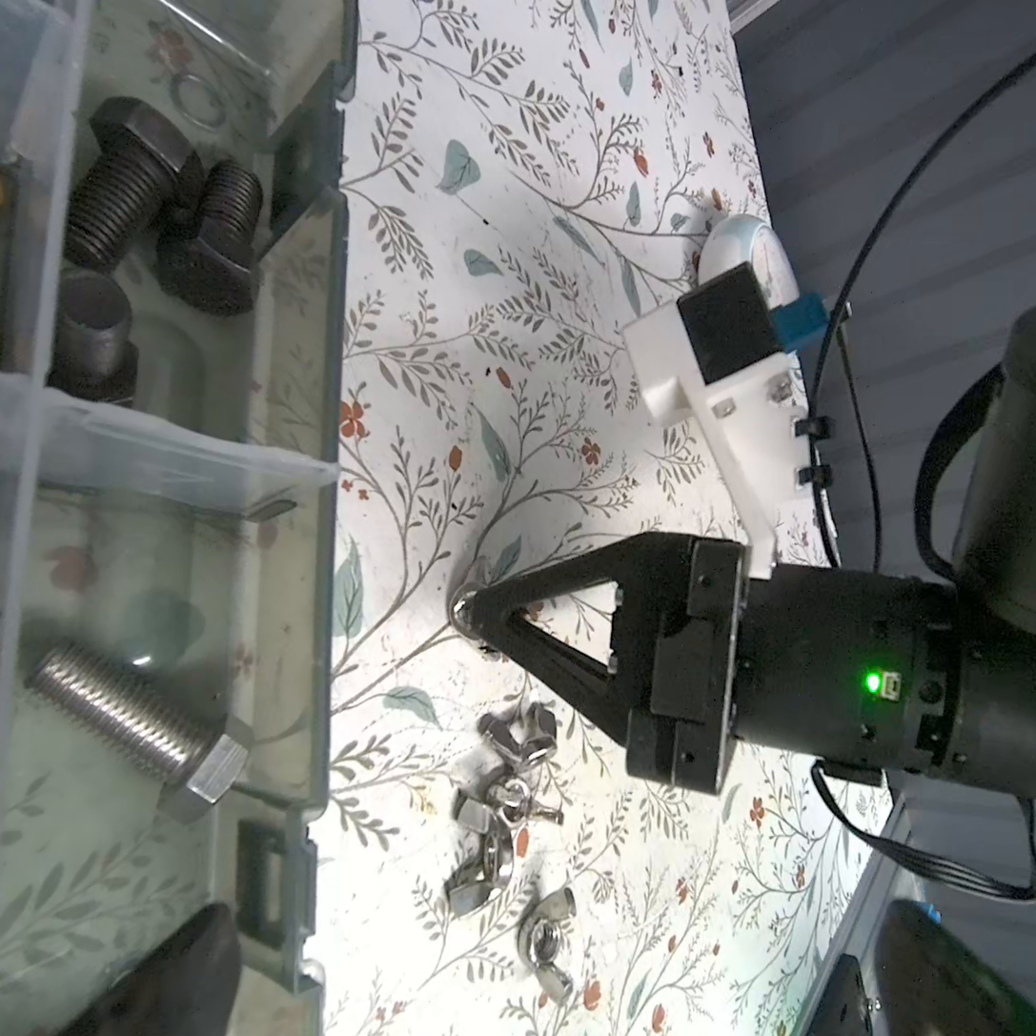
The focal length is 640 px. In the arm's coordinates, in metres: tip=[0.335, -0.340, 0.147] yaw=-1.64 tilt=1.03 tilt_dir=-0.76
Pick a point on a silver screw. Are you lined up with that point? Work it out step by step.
Silver screw: at (137, 715)
Where the gripper would land if lowered vertically: (262, 869)
Offset right in the picture ≈ -0.026 m
Offset up in the picture ≈ 0.034 m
Picture right, in the arm's axes = (cos(yaw), sin(yaw)) = (cos(-1.64), sin(-1.64)) = (-0.069, -0.998)
Picture up, in the arm's axes = (-sin(yaw), cos(yaw)) = (0.998, -0.069)
Move = offset right × picture right + offset up × picture up = -0.026 × (-0.069, -0.998) + 0.034 × (0.998, -0.069) = (0.036, 0.024) m
New position = tip + move = (0.335, -0.340) + (0.036, 0.024) = (0.371, -0.316) m
Length of the move = √(0.036² + 0.024²) = 0.043 m
Lined up (within 0.02 m)? 0.043 ≥ 0.02, so no
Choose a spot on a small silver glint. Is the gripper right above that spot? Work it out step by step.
Small silver glint: at (463, 606)
Where the gripper would land if lowered vertically: (262, 869)
Offset right in the picture ≈ 0.081 m
Offset up in the picture ≈ 0.077 m
Picture right, in the arm's axes = (cos(yaw), sin(yaw)) = (cos(-1.64), sin(-1.64)) = (-0.069, -0.998)
Picture up, in the arm's axes = (-sin(yaw), cos(yaw)) = (0.998, -0.069)
Move = offset right × picture right + offset up × picture up = 0.081 × (-0.069, -0.998) + 0.077 × (0.998, -0.069) = (0.071, -0.086) m
New position = tip + move = (0.335, -0.340) + (0.071, -0.086) = (0.406, -0.426) m
Length of the move = √(0.071² + (-0.086)²) = 0.112 m
Lined up (within 0.02 m)? 0.112 ≥ 0.02, so no
